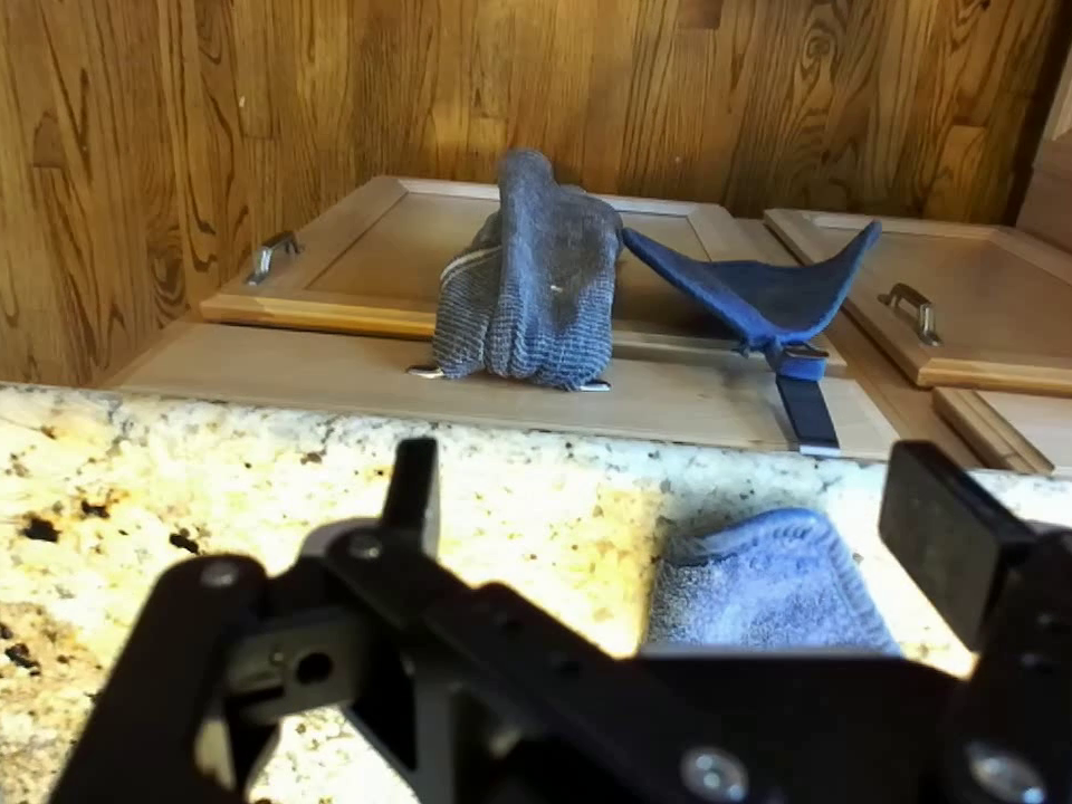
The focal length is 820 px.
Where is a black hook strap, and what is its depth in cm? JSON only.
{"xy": [806, 414], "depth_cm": 46.1}
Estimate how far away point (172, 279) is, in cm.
139.2
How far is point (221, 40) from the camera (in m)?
1.225
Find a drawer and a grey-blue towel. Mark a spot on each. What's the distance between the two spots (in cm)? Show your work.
Drawer: pixel (317, 369), depth ~ 51.2 cm
Grey-blue towel: pixel (528, 278), depth ~ 53.3 cm
Gap across the image ~ 14.5 cm
Depth gap = 53.3 - 51.2 = 2.1 cm
Total distance = sqrt(gap across the image**2 + depth gap**2) = sqrt(14.5**2 + 2.1**2) = 14.7 cm
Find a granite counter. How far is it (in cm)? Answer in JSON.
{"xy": [161, 480], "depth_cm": 41.9}
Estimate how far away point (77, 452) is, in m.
0.417
